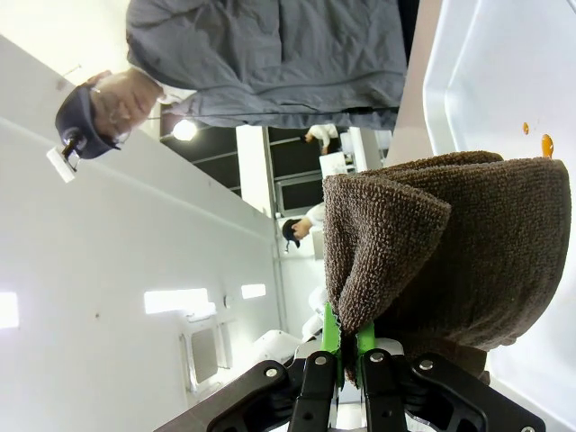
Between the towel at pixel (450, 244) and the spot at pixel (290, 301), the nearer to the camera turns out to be the towel at pixel (450, 244).
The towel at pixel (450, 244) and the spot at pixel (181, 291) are 2.96 m apart.
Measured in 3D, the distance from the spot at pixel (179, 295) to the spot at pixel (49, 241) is 1.42 m.
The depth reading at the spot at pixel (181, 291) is 2.84 m.
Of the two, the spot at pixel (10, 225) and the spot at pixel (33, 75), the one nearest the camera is the spot at pixel (10, 225).
